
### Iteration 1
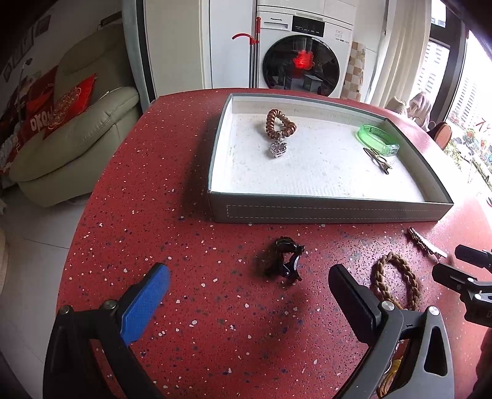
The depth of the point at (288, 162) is 7.8 inches.
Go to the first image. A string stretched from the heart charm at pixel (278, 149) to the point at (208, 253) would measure 5.3 inches.

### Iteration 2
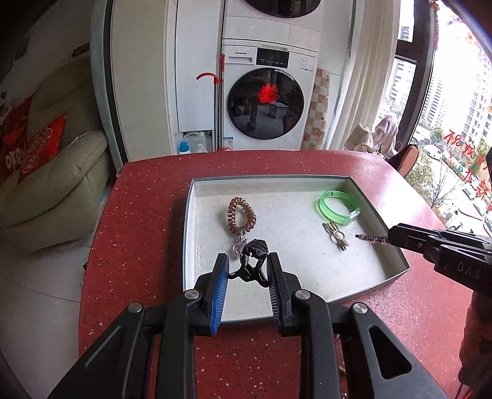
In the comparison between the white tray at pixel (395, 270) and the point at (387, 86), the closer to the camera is the white tray at pixel (395, 270).
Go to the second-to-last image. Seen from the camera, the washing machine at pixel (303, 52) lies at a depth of 31.3 inches.
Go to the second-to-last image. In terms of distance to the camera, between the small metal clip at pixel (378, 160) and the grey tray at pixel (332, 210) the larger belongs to the small metal clip.

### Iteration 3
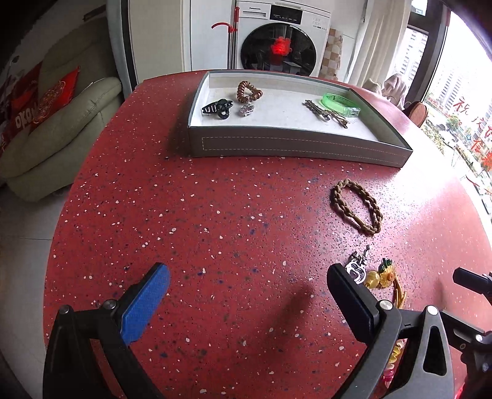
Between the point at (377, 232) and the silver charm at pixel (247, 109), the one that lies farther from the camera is the silver charm at pixel (247, 109).
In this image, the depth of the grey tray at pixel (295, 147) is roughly 7.0 inches.

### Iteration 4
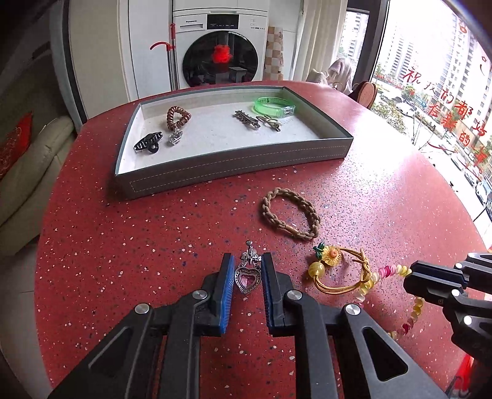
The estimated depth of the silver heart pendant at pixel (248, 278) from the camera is 4.7 inches.
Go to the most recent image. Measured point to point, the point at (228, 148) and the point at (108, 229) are 6.6 inches apart.
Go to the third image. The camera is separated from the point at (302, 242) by 5.4 inches.
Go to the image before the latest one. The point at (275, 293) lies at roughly 4.6 inches from the camera.
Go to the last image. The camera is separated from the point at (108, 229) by 6.1 inches.
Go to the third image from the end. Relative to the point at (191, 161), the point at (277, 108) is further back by 27.3 inches.
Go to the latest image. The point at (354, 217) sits 7.1 inches from the camera.
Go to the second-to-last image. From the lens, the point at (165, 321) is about 3.9 inches away.
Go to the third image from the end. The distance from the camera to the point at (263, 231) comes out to 10.3 inches.
